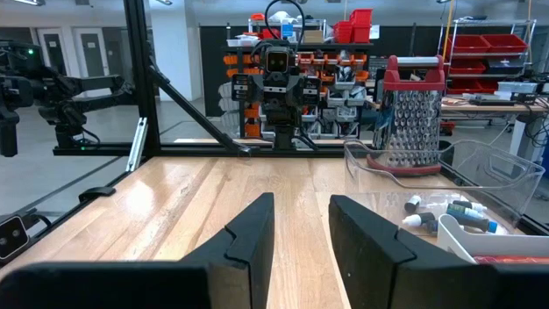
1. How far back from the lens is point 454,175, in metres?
0.61 metres
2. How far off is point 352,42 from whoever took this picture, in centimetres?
219 centimetres
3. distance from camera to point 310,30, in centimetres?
225 centimetres
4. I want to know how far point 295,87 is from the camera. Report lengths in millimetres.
564 millimetres
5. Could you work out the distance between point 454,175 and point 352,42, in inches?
72 inches
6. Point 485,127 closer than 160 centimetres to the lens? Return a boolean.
false
